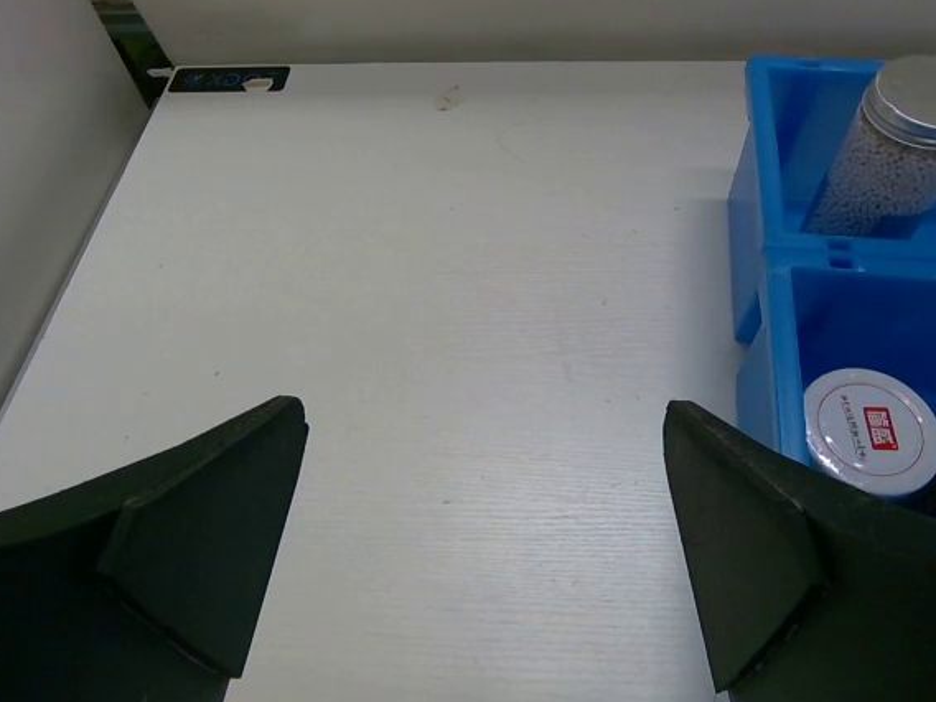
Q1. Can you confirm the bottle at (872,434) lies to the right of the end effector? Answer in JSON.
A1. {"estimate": true}

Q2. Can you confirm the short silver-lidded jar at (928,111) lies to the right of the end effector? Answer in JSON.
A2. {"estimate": true}

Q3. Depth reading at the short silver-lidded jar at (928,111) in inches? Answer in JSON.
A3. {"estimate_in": 12.1}

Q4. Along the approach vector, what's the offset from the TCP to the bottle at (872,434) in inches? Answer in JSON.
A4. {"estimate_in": 2.6}

